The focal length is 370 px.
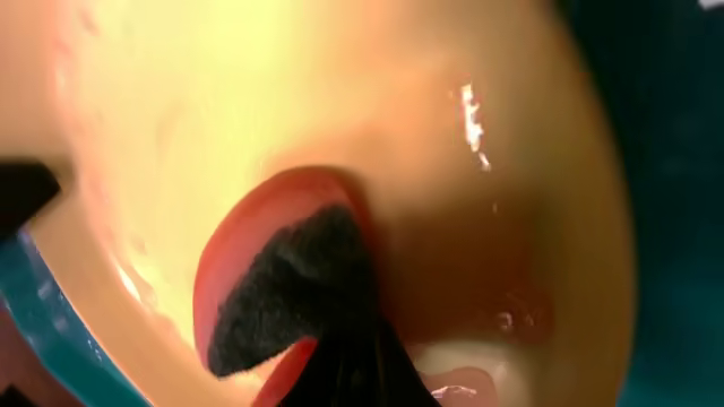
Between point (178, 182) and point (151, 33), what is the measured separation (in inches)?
1.65

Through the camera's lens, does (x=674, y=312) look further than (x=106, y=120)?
No

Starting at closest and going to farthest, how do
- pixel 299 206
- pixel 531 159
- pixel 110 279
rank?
pixel 531 159
pixel 299 206
pixel 110 279

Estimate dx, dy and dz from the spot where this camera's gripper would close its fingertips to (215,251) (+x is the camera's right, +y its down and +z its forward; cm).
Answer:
(-4.4, -2.0, 1.7)

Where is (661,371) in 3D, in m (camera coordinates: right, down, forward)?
(0.062, 0.035, 0.074)

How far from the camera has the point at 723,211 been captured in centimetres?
6.1

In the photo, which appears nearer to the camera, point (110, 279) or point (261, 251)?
point (261, 251)

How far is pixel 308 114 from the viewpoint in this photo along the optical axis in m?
0.083

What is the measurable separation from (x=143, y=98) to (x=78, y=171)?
5.5 cm

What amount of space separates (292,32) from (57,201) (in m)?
0.130

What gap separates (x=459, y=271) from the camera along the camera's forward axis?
0.263 feet

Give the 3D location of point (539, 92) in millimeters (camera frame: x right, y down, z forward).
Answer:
(31, -19, 62)

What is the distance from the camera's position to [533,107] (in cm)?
6.3

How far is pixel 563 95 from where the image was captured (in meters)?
0.061

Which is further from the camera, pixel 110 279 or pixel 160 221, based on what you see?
pixel 110 279

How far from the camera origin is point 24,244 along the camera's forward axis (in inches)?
7.95

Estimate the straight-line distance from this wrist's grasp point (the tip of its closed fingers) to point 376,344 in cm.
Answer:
2.0

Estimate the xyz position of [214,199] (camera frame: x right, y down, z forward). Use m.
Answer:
(-0.043, -0.001, 0.109)

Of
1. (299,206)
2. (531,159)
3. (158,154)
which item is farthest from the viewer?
(158,154)

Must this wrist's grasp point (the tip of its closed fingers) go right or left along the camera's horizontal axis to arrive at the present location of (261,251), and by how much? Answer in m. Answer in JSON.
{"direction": "left", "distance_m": 0.024}

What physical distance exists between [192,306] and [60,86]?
0.087 metres

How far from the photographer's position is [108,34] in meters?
0.101

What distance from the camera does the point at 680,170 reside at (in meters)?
0.060

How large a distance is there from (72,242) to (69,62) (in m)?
0.075

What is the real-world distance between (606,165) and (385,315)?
5.8cm

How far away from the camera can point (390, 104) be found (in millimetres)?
73

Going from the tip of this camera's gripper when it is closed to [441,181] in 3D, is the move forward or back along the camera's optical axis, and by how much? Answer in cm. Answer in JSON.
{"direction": "back", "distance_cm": 2.1}
